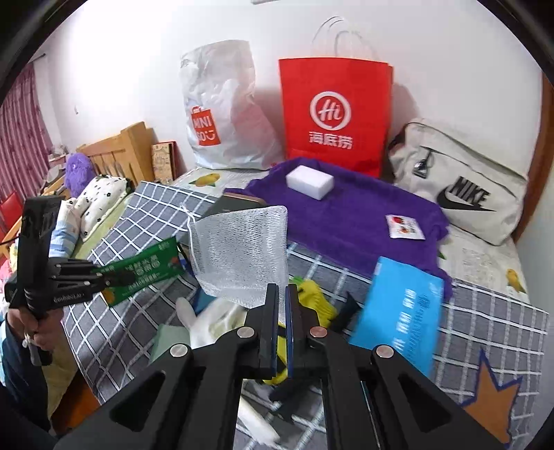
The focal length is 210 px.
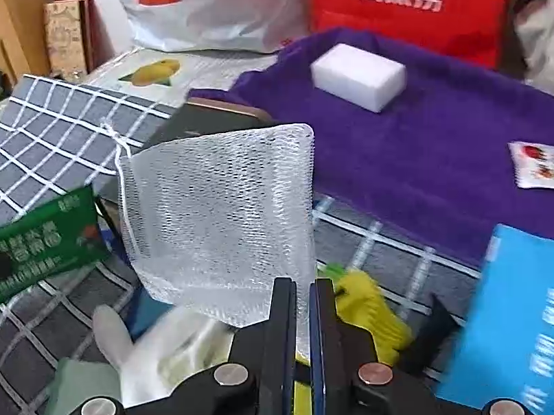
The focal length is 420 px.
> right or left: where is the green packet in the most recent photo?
left
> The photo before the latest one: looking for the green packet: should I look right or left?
left
